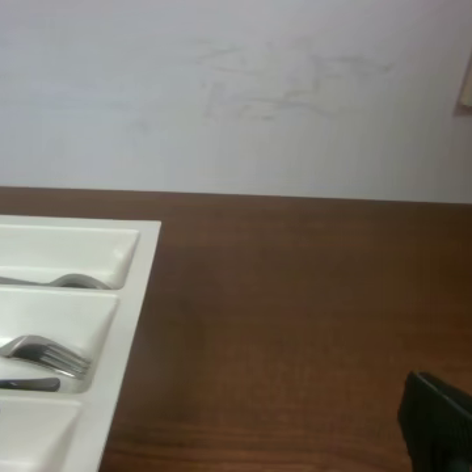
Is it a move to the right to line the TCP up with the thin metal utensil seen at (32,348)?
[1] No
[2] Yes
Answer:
1
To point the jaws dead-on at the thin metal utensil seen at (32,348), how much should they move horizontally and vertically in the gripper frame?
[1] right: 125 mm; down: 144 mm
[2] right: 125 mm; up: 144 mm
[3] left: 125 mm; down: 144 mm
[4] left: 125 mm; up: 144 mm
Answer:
3
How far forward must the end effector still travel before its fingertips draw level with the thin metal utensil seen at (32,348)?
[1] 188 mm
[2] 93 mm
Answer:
1
